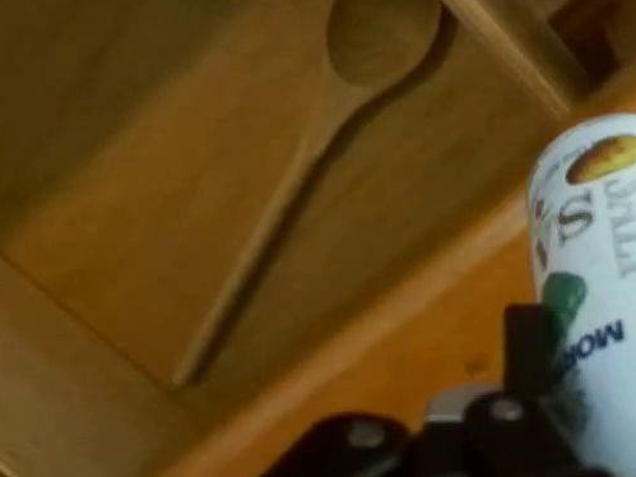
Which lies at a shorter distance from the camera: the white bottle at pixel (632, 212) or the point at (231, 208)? The white bottle at pixel (632, 212) is closer to the camera.
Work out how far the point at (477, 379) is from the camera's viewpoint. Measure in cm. Estimated at 29.0 centimeters.
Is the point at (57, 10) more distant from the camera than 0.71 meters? No.
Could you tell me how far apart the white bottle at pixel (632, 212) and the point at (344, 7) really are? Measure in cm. I get 35.5 centimeters.
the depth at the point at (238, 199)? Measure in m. Roughly 0.571 meters.
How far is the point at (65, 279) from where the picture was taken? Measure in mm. It's roughly 617 millimeters from the lens.
